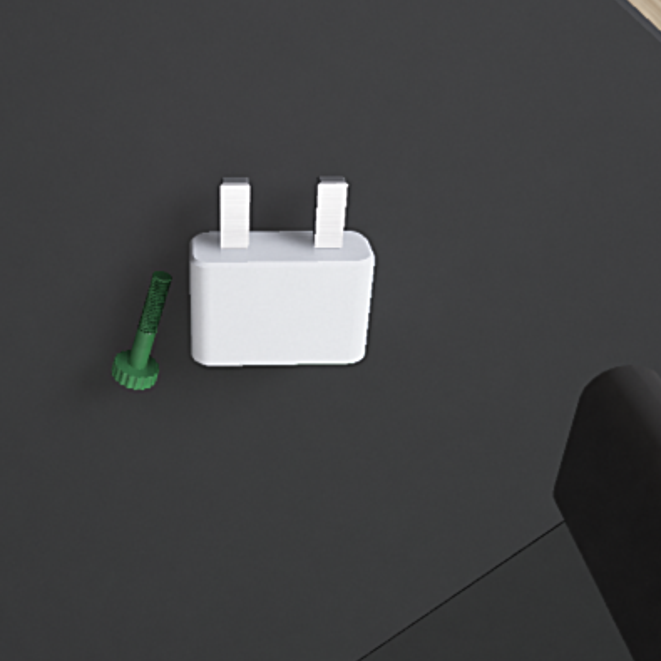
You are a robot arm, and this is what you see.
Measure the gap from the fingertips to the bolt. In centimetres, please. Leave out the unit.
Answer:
11.0
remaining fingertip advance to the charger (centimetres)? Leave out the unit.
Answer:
8.7
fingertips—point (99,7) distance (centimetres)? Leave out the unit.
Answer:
10.9
